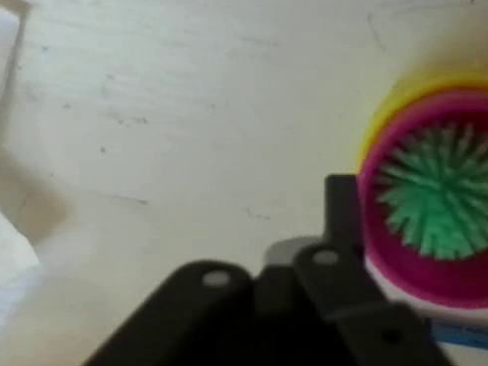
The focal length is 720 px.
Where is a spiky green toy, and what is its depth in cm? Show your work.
Position in the image: (447, 180)
Edges: (426, 128), (471, 254)
Size in the image = √((471 − 426)² + (254 − 128)²) = 134 px
Physical size ≈ 3.7 cm
Distance = focal length × physical size / size in the image = 720 × 3.7 / 134 = 19.9 cm
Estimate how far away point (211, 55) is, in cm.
22.6
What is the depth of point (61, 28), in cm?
22.4
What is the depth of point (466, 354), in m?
0.273
